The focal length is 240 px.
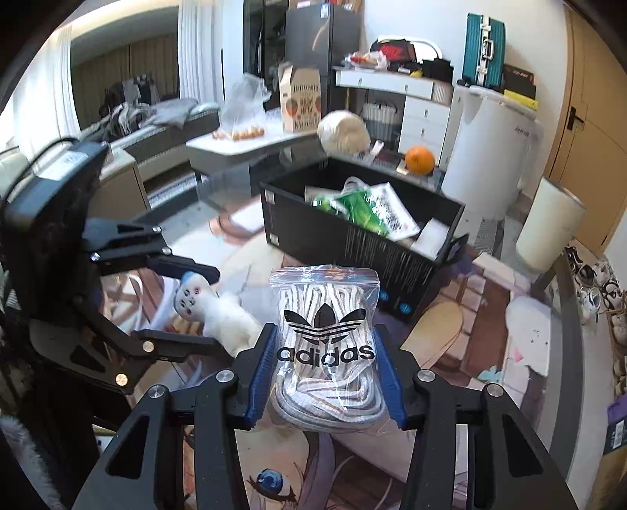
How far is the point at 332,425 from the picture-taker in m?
0.085

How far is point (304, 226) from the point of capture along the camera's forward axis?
208 mm

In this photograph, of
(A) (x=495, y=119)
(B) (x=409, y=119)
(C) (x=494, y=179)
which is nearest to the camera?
(A) (x=495, y=119)

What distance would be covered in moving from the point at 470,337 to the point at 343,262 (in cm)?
14.0

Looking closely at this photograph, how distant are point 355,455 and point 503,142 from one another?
442mm

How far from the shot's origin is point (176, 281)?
22.3 cm

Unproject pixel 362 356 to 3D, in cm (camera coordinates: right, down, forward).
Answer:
(1.7, 3.8, 10.4)

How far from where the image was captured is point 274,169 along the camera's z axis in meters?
0.440

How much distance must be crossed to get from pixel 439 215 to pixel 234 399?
0.253m

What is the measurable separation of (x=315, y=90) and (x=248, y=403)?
126.6 centimetres

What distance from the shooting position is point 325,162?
28.1cm

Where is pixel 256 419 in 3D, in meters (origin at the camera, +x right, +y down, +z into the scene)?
(-0.024, 0.051, 0.070)

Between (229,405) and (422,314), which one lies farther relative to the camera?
(422,314)

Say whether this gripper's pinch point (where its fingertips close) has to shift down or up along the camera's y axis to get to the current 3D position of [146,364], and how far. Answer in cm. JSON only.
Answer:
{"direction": "down", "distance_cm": 1.8}

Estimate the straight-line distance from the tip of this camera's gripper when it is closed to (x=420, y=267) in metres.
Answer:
0.081

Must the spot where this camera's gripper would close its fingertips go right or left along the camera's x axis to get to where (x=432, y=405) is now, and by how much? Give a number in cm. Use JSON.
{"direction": "right", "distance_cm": 3.3}

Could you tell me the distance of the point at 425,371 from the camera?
0.257ft

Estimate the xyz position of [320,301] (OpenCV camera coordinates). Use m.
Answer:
(-0.002, 0.016, 0.132)

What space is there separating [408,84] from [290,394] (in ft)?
6.308

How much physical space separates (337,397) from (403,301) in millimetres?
115

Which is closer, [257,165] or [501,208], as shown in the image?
[501,208]

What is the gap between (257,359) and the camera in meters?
0.091

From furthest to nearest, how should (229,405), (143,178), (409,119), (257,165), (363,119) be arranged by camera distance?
(363,119)
(409,119)
(143,178)
(257,165)
(229,405)

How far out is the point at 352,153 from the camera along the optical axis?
50.9 centimetres

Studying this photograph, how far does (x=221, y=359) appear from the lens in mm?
170

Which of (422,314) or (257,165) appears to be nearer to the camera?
(422,314)

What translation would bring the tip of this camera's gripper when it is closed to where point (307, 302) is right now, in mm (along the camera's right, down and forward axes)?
(-11, -20, 2)
